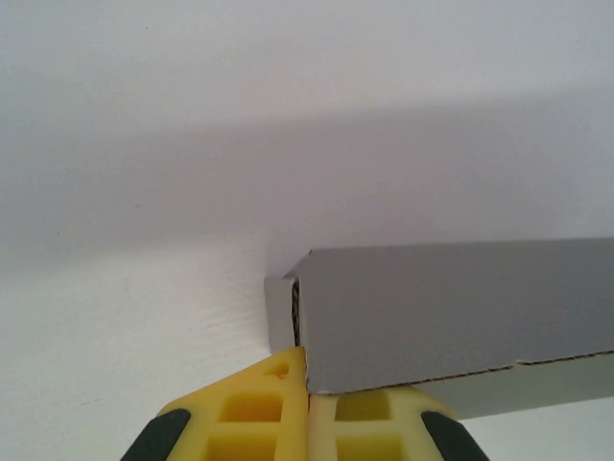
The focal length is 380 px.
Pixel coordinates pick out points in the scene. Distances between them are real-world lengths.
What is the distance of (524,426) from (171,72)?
27.7 centimetres

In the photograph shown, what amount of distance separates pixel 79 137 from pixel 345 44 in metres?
0.149

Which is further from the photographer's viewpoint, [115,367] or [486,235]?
[486,235]

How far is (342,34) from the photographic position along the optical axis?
0.210m

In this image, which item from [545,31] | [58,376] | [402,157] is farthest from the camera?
[545,31]

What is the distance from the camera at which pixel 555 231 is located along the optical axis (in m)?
0.227

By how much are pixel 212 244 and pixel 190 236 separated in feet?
0.038

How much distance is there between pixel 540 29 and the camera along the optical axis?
23.2 centimetres

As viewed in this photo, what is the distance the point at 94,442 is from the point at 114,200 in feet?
0.381

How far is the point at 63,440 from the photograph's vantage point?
176 mm

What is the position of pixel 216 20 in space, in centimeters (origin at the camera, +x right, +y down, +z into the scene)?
(-4.6, -11.1, 19.8)

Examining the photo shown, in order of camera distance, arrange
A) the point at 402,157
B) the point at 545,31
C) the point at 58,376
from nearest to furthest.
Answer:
the point at 58,376 < the point at 402,157 < the point at 545,31

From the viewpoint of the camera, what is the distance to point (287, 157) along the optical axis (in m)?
0.201

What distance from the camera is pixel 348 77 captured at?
8.24 inches

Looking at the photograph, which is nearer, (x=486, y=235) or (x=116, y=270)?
(x=116, y=270)

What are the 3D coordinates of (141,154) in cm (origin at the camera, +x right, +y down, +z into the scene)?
(-8.2, -3.8, 18.8)

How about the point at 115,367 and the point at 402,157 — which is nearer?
the point at 115,367

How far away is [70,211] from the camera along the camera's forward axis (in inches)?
7.14

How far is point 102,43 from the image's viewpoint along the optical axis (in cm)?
18.8

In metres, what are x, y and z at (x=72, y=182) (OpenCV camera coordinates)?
(-0.113, -0.023, 0.182)

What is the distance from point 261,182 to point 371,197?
0.200 feet

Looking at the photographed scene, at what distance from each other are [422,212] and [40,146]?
200 mm

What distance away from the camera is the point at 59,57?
0.604ft
